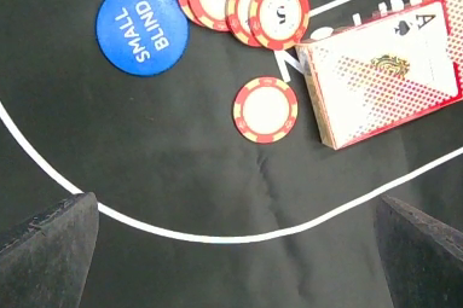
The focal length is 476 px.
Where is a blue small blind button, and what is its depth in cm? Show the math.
Location: (141, 28)
Endpoints: (96, 29), (188, 29)
Size in the image = 188 - 96 = 92 px
Physical size ≈ 4.9 cm
Depth = focal length × physical size / size in the image = 476 × 4.9 / 92 = 25.4 cm
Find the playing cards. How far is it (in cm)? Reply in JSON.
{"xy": [395, 79], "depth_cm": 28.0}
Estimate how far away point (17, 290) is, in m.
0.10
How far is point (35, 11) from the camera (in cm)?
24.4
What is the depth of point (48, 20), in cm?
24.7
